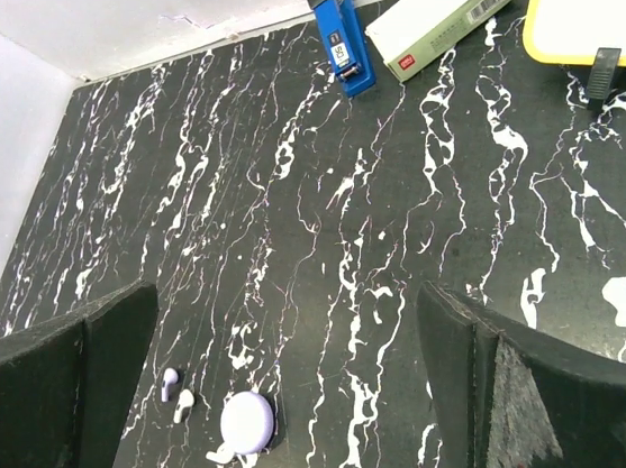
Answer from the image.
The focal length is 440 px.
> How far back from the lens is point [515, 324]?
Approximately 10.2 centimetres
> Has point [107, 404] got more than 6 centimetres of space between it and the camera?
Yep
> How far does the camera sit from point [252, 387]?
Approximately 38.9 centimetres
